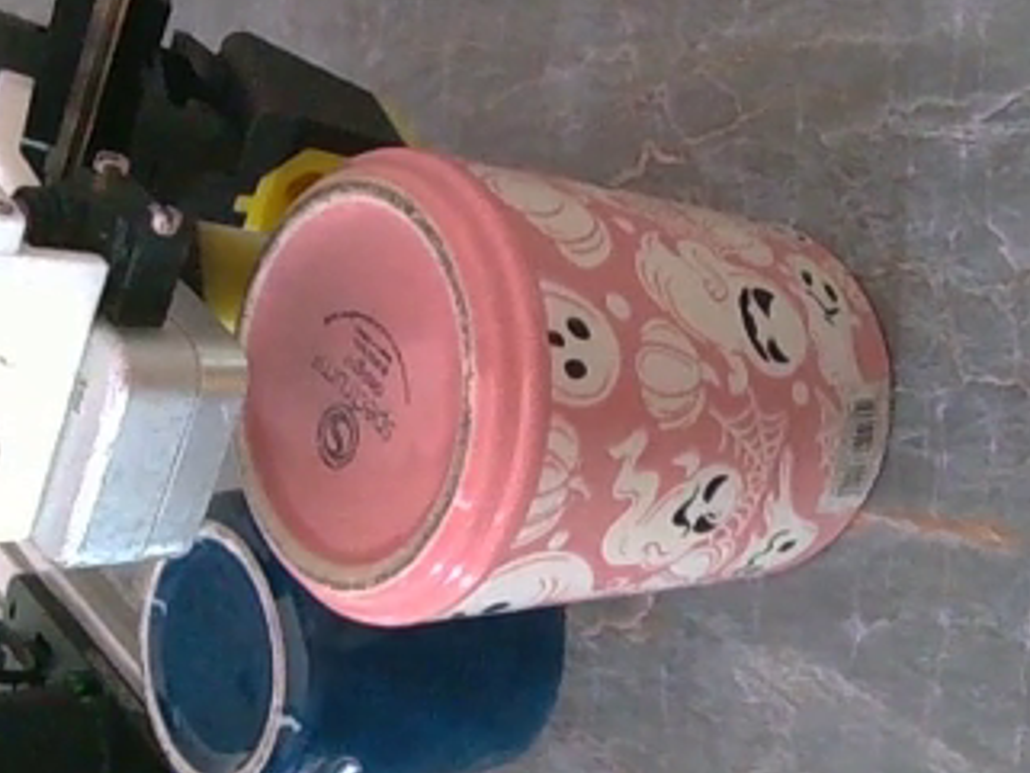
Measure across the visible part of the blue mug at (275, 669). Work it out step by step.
Actual size ≈ 10.8 cm
Edge pixels: (144, 622), (515, 756)
Size in pixels = sqrt((515 - 144)^2 + (756 - 622)^2) = 394 px
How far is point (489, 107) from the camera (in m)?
0.369
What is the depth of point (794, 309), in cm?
25.3
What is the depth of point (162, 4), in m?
0.238
